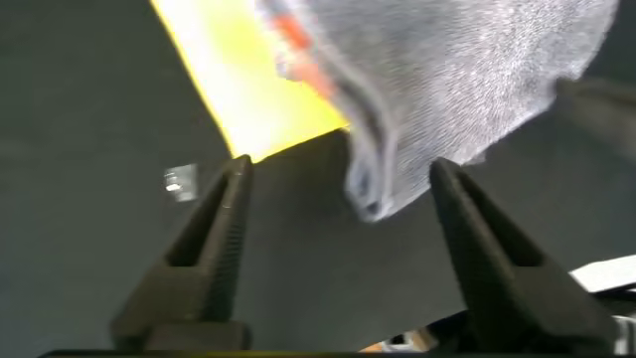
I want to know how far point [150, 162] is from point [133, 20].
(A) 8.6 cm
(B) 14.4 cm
A
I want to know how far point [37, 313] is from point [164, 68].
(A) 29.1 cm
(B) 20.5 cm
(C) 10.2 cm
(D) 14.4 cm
B
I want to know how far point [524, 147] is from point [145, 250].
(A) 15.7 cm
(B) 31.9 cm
B
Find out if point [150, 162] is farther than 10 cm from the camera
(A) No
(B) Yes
B
